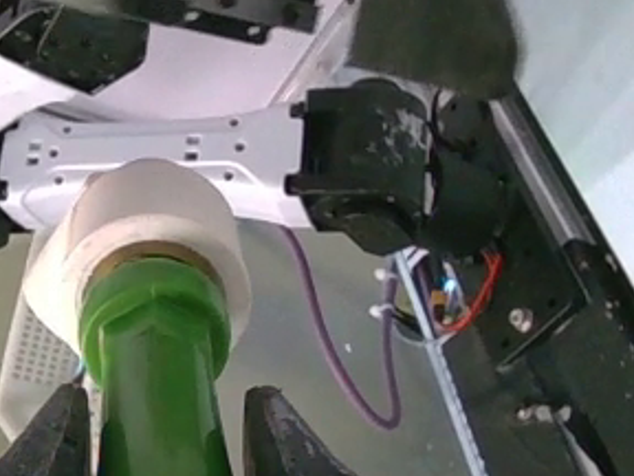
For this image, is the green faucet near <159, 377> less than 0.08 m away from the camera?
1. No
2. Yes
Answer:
1
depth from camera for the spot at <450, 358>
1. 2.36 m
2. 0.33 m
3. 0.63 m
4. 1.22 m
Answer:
3
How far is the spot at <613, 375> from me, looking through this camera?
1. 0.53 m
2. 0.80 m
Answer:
1
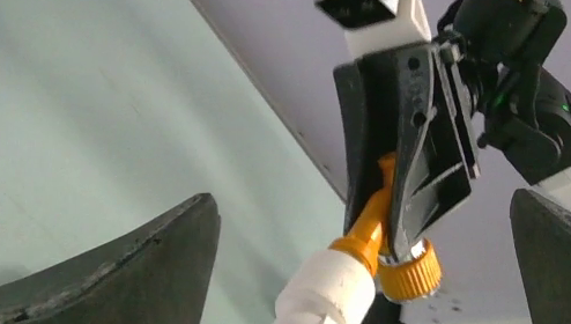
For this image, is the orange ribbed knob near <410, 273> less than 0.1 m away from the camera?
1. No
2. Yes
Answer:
1
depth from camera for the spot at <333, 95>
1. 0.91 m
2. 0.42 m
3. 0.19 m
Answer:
1
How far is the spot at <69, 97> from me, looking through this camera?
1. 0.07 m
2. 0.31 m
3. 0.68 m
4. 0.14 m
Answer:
3
